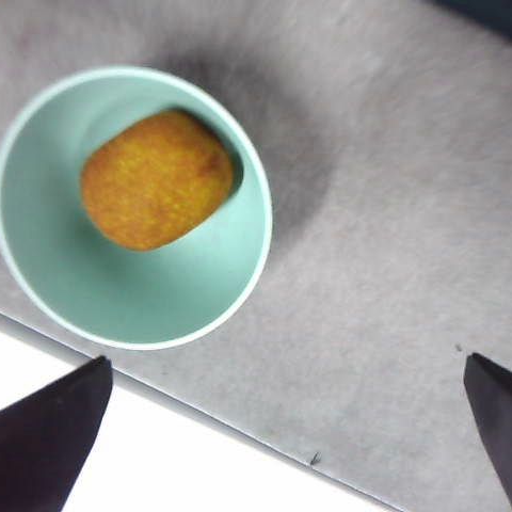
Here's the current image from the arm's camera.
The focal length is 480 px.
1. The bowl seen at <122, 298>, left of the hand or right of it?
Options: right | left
left
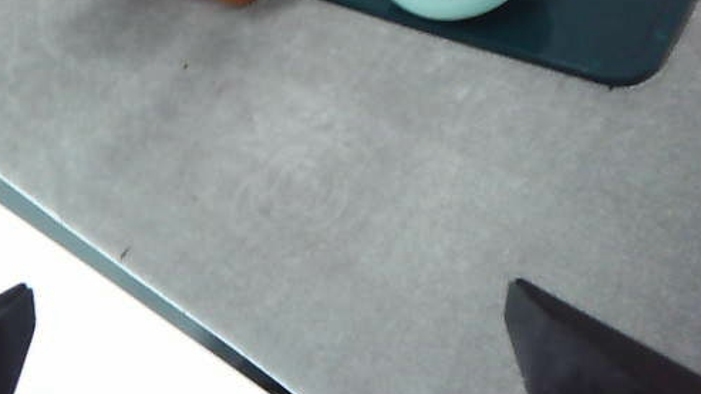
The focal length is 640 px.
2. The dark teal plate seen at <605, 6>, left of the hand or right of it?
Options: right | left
right
